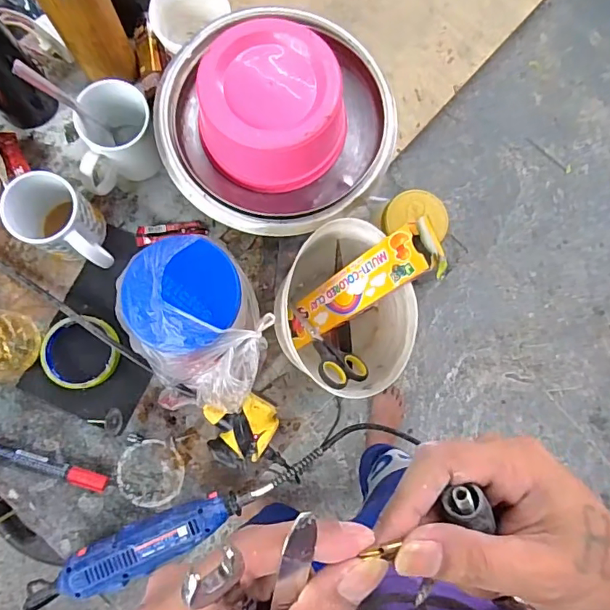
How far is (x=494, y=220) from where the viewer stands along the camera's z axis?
1.456 meters

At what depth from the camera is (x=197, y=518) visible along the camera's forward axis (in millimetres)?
548

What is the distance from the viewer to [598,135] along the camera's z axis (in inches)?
59.74

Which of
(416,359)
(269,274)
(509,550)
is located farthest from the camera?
(416,359)

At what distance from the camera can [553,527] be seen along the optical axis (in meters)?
0.204

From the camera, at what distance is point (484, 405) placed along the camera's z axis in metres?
1.373

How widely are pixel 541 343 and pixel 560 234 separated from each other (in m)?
0.343

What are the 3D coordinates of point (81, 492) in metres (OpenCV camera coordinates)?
(-0.264, 0.222, 0.579)

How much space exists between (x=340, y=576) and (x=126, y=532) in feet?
1.472

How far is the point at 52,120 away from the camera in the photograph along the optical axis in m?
0.636

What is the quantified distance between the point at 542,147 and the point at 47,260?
1.455 meters

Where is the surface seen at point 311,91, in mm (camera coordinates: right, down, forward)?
(6, -208, 472)

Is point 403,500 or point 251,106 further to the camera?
point 251,106

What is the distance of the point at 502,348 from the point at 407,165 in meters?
0.604

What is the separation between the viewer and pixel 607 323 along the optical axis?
143.7cm

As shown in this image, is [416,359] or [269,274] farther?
[416,359]

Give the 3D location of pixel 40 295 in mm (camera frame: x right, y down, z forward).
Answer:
(-326, -11, 601)

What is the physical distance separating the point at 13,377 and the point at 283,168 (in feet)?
1.335

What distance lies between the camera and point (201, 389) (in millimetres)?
538

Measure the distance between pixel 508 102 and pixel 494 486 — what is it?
5.176 ft

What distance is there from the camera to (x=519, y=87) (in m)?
1.512

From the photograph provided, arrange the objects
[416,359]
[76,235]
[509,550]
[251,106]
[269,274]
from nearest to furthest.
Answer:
[509,550] < [251,106] < [76,235] < [269,274] < [416,359]

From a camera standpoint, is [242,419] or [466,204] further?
[466,204]
